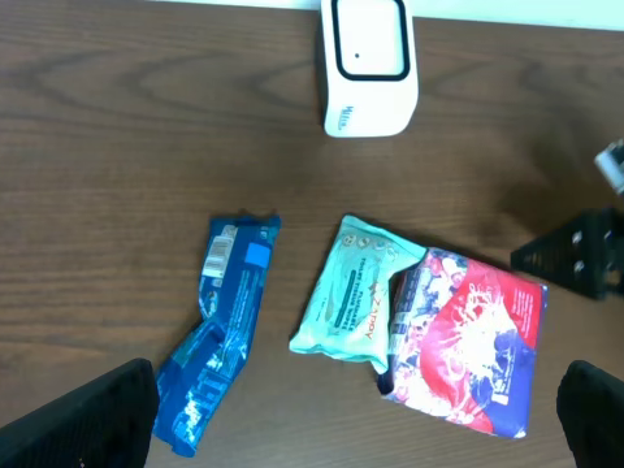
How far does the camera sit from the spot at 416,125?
45.3 cm
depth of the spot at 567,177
46.2 cm
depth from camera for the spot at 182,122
41.5 cm
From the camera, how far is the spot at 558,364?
38.8 cm
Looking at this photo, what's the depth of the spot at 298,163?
41.8 cm
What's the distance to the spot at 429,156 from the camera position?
44.2 cm
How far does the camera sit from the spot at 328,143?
43.0 cm
